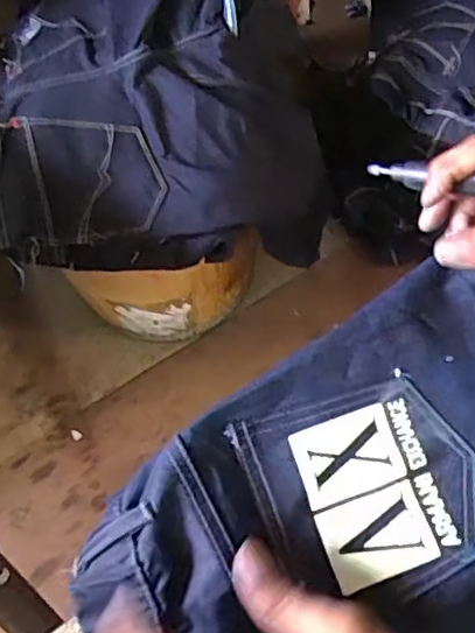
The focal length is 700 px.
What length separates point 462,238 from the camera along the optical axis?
1.343 ft

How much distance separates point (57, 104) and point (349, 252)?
0.762 meters

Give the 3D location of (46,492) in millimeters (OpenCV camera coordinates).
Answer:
(-354, 325, 1328)

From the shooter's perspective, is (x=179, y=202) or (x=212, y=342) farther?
(x=212, y=342)

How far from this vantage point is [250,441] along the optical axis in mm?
392

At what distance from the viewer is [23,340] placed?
1411 millimetres

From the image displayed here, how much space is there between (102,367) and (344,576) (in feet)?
3.466

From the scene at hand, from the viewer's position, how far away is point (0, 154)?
2.769 feet

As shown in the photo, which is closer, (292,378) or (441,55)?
(292,378)

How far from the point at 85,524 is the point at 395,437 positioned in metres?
0.980

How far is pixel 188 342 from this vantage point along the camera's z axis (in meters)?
1.427

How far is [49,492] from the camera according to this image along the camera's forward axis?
1329mm

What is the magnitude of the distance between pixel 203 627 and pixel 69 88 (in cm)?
67.9

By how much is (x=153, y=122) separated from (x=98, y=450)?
0.711 m

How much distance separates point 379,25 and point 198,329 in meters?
0.878

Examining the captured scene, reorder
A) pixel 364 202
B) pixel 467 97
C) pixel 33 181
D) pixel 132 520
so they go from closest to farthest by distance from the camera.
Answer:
pixel 132 520
pixel 33 181
pixel 467 97
pixel 364 202

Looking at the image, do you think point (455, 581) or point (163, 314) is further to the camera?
point (163, 314)

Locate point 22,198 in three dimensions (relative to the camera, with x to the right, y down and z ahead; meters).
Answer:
(-0.262, -0.144, 0.853)

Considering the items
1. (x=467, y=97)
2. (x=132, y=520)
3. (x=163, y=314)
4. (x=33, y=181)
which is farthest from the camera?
(x=163, y=314)

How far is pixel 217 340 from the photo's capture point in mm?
1463

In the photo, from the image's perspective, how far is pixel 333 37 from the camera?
1714 mm

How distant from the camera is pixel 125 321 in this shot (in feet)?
4.239

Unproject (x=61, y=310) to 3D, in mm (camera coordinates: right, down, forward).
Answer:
(-362, -13, 1448)
